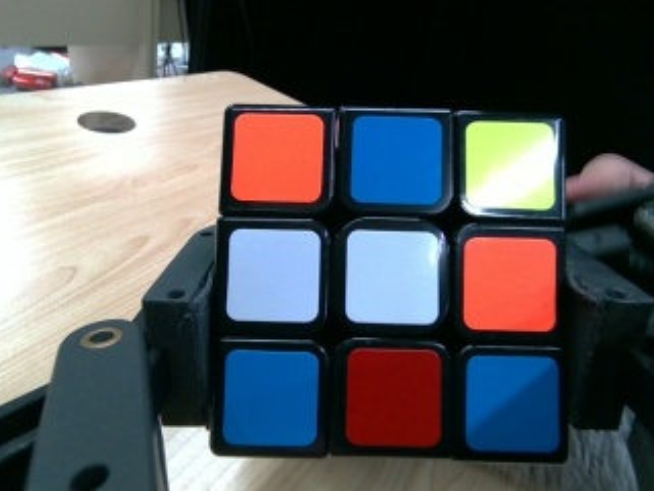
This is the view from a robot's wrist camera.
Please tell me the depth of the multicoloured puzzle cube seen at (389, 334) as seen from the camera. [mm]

81

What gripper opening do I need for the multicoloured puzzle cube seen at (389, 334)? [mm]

64

